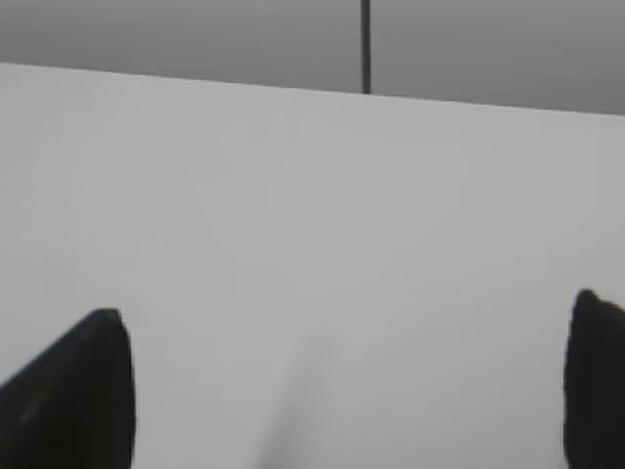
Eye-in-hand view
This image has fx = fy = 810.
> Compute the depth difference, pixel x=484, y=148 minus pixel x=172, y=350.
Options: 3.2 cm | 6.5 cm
6.5 cm
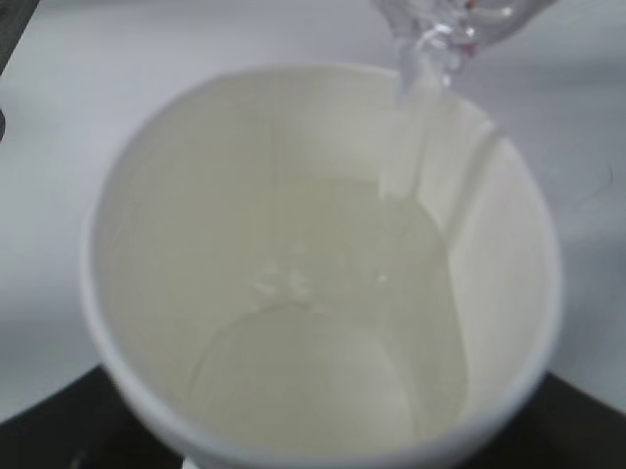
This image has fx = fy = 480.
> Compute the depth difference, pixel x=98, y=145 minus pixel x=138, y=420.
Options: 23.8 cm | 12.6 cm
23.8 cm
